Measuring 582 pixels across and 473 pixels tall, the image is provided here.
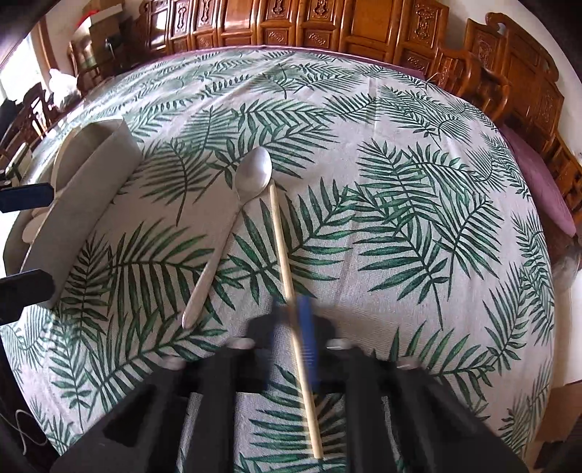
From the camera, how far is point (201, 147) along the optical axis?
0.200 metres

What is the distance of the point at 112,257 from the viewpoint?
0.143 m

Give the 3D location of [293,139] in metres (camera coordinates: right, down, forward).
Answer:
(0.003, -0.103, 0.202)

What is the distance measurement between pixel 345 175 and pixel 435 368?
0.539ft

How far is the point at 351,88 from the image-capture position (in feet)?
0.898

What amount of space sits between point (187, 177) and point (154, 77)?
48.1 centimetres

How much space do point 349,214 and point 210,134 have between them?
16.9 cm

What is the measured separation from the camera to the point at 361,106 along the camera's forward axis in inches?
9.59

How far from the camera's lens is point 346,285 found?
13.6 cm

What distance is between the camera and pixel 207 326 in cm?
12.3

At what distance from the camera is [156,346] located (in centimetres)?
11.5

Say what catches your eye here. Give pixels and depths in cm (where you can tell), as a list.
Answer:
- spoon (251, 178): 17.0 cm
- tray (90, 181)
- chopstick (280, 233): 14.9 cm

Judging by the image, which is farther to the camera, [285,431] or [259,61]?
[259,61]

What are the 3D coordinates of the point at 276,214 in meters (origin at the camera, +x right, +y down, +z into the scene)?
(-0.009, -0.022, 0.157)

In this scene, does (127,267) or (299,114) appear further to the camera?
(299,114)

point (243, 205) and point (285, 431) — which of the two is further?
point (243, 205)

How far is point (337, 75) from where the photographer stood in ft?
0.995

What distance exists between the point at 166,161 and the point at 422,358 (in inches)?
10.86
